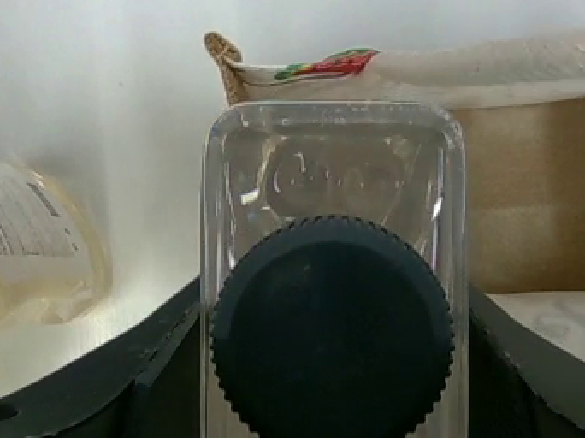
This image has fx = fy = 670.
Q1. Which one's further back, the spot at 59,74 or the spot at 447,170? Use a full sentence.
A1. In this photo, of the spot at 59,74 and the spot at 447,170, the more distant one is the spot at 59,74.

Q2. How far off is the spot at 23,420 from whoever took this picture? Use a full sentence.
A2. The spot at 23,420 appears at a camera distance of 74 mm.

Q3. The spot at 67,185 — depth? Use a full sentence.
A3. Relative to the camera, the spot at 67,185 sits at a depth of 382 mm.

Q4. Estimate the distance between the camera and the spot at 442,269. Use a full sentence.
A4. The image puts the spot at 442,269 at a depth of 112 mm.

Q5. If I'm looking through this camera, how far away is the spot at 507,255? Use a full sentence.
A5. The distance between the lens and the spot at 507,255 is 358 mm.

